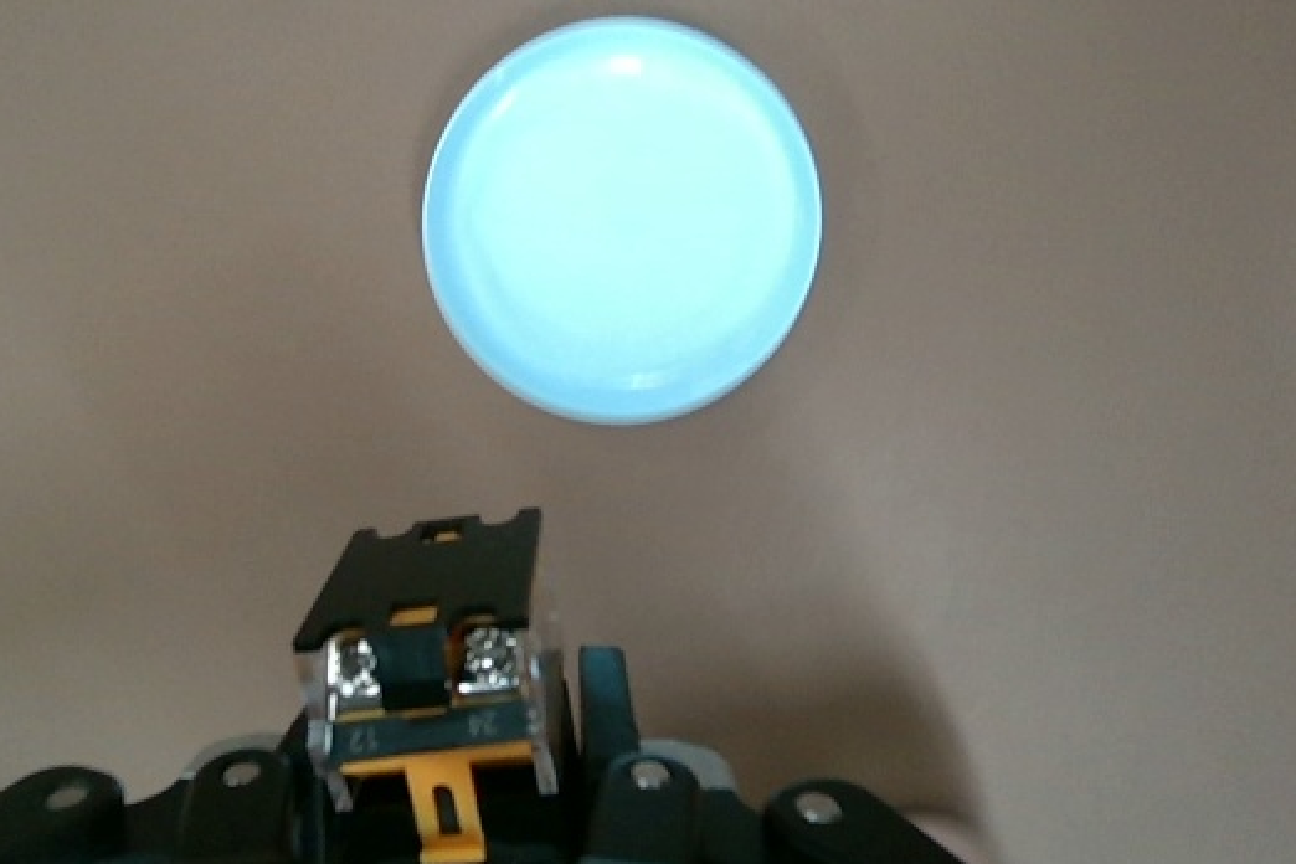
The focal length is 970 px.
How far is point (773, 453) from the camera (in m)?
0.493
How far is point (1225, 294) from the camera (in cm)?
45.8
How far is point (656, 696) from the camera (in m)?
0.533
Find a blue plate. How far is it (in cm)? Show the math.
Position in the image: (621, 214)
Opposite edges: (621, 18), (621, 423)
Span in pixels = 423 - 18 = 405 px
Physical span ≈ 19.1 cm
Distance from the camera = focal length * physical span / span in pixels = 970 * 19.1 / 405 = 45.7 cm
